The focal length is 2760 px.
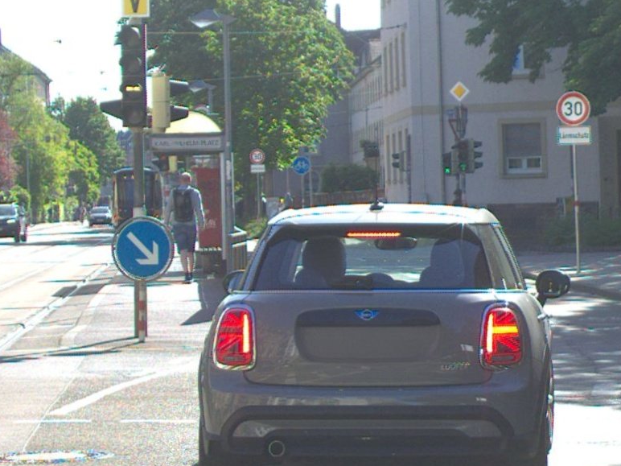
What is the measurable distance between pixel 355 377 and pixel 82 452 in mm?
3733

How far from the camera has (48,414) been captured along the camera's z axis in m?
18.6

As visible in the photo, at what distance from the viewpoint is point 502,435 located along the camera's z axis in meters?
12.6

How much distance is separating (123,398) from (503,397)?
26.7ft

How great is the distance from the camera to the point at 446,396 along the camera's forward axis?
12.6 m

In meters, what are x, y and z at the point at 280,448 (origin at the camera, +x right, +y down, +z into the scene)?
(-0.14, 0.99, 12.73)

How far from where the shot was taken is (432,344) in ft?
41.7

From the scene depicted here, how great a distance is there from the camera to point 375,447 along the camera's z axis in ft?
41.3

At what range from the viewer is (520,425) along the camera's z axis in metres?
12.5

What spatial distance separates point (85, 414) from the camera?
18596 millimetres

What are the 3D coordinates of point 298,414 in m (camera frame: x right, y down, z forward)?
(-0.05, 0.82, 12.64)

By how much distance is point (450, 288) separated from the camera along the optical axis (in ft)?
42.0

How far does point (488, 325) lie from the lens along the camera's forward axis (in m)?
12.7

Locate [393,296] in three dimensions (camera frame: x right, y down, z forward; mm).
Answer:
(383, 292, 12725)
